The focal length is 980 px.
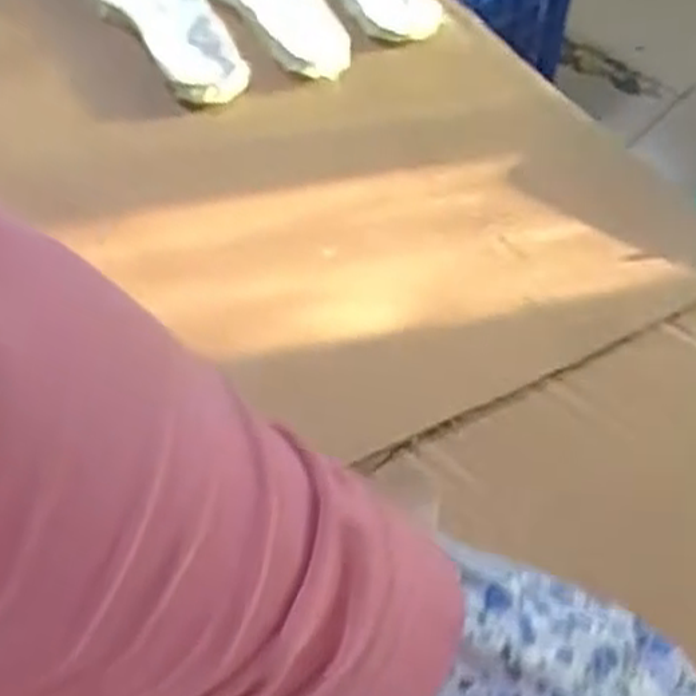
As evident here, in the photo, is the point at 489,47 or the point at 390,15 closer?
the point at 489,47

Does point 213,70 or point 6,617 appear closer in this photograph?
point 6,617

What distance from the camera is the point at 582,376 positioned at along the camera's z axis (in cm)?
63.0

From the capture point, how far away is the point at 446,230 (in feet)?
2.343

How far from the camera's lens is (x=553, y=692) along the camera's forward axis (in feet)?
0.702

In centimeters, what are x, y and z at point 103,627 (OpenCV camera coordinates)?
(-4.4, 5.1, 17.5)

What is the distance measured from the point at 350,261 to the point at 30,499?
55.8 cm

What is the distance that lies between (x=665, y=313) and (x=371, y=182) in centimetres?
22.8

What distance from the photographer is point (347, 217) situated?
0.718 m

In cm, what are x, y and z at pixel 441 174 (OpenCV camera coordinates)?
(6.7, -12.6, 71.5)

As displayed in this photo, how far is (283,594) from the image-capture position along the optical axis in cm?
19.1

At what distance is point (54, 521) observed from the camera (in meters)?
0.161

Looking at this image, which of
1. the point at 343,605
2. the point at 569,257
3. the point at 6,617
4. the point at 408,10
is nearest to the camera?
the point at 6,617

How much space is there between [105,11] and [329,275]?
360mm

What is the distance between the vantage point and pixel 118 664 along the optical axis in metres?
0.182

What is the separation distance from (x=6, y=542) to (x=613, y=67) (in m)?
2.030

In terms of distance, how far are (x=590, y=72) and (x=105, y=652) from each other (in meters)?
2.004

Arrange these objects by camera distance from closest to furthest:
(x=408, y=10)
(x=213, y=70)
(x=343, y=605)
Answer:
1. (x=343, y=605)
2. (x=213, y=70)
3. (x=408, y=10)

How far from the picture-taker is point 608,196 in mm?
758

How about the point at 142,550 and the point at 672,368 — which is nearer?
the point at 142,550

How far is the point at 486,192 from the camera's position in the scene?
2.360ft

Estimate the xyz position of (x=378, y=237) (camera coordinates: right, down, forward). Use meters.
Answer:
(0.022, -0.081, 0.716)

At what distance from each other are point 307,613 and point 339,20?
2.420 ft
